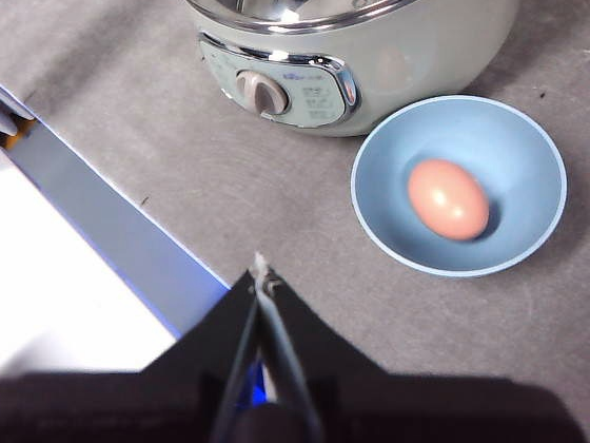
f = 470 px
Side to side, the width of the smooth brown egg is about 6 cm.
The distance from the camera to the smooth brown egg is 30 cm.
